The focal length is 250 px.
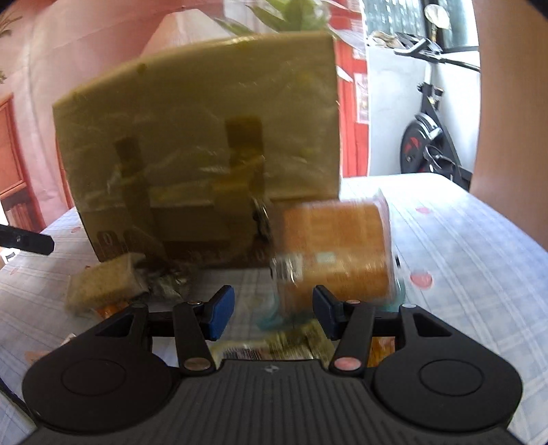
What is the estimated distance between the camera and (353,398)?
43mm

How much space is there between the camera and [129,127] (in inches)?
7.47

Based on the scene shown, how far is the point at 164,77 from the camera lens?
167mm

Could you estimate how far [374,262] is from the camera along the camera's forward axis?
17.2cm

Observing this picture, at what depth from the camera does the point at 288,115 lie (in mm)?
181

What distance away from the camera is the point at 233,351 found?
17.3cm

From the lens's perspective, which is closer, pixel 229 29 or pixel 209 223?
pixel 209 223

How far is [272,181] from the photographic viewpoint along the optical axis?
20.8 cm

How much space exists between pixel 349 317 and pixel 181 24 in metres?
0.677

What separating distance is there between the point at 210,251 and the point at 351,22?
2.313 feet

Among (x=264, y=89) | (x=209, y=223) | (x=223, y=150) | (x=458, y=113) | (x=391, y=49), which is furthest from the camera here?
(x=391, y=49)

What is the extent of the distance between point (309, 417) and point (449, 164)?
1.018 meters

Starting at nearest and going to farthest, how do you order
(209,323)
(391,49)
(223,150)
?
1. (209,323)
2. (223,150)
3. (391,49)

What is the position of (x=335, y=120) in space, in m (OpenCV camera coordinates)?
(0.049, -0.083, 0.182)

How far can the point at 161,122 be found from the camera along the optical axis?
187 millimetres

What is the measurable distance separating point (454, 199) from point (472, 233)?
12.4 centimetres

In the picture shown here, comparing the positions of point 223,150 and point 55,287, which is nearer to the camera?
point 223,150

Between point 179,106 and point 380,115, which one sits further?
point 380,115

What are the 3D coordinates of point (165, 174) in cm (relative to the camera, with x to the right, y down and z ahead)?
(-9.4, -4.7, 21.0)

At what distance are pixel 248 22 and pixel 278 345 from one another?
2.189 ft

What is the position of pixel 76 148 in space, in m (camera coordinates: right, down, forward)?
(-0.205, -0.083, 0.202)

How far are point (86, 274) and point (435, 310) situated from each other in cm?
34.6

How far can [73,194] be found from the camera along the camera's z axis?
231 mm
